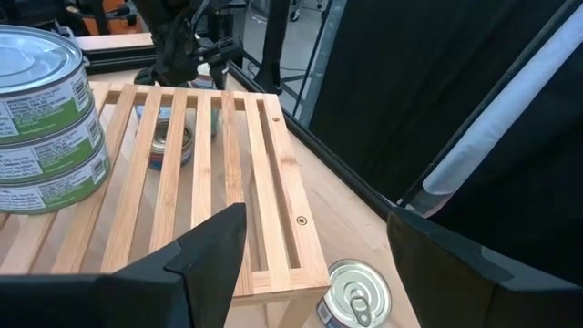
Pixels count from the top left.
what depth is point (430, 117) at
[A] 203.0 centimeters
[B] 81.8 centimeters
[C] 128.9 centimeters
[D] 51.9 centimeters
C
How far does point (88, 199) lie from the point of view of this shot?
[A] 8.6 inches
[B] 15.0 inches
A
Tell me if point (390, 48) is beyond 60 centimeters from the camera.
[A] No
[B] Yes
B
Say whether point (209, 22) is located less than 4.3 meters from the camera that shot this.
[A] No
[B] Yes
B
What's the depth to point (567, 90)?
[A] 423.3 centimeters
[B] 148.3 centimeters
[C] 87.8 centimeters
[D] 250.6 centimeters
C
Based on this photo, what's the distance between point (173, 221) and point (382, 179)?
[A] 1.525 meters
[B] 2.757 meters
A
